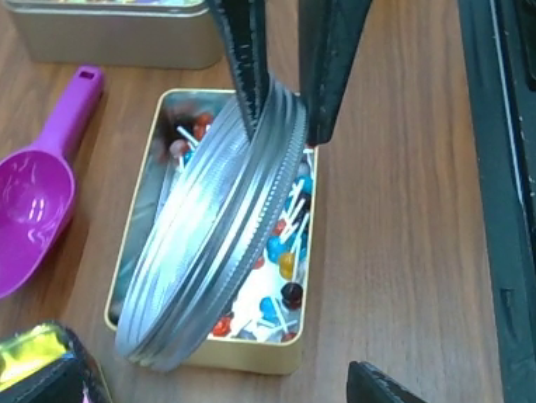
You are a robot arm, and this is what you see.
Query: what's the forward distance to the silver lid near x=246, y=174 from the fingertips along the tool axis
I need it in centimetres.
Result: Roughly 2.2 centimetres.
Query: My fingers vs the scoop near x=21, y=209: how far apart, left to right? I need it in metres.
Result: It's 0.150 metres left.
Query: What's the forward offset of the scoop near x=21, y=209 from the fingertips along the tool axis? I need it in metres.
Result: 0.222 metres forward.
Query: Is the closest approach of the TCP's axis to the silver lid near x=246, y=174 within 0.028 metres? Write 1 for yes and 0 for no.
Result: 0
